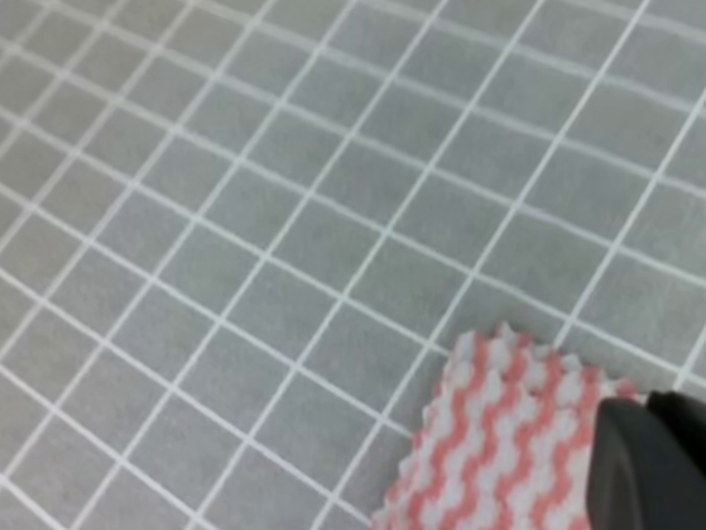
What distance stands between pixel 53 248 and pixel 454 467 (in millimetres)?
256

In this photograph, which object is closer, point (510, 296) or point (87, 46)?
point (510, 296)

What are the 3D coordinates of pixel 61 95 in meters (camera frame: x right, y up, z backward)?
(-0.182, 0.105, -0.484)

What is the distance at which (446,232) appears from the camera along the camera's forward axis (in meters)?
0.383

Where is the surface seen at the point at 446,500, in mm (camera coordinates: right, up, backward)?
(38, -96, -311)

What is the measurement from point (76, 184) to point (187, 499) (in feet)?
0.662

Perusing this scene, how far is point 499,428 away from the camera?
1.047 feet

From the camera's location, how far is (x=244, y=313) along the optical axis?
1.271 ft

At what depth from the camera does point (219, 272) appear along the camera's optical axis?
401 mm

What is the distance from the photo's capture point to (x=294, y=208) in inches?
16.11

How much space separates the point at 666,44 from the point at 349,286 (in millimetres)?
205

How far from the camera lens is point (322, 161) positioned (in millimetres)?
419

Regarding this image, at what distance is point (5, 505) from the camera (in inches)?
14.49

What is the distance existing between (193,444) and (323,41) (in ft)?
0.795

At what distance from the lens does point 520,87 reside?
1.351ft

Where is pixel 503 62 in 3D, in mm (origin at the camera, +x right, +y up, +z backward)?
(81, 109, -421)

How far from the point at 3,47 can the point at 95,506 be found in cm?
32.2

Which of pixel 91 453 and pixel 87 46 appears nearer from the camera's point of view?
pixel 91 453

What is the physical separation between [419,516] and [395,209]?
0.513ft

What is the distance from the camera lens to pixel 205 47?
1.556 ft

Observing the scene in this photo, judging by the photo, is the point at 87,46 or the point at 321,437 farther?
the point at 87,46
